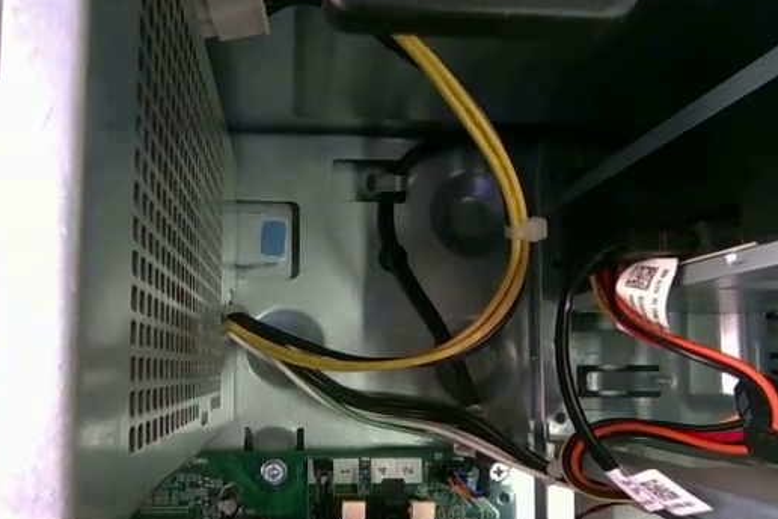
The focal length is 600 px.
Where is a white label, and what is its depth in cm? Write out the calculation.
Position in the image: (644, 285)
Endpoints: (615, 286), (668, 293)
Size in pixels = √((668 - 615)² + (293 - 286)²) = 53 px
Physical size ≈ 1.2 cm
Distance = focal length · physical size / size in pixels = 600 · 1.2 / 53 = 13.6 cm
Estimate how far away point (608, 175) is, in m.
0.172
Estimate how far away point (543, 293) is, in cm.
20.4
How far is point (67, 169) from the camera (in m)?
0.051
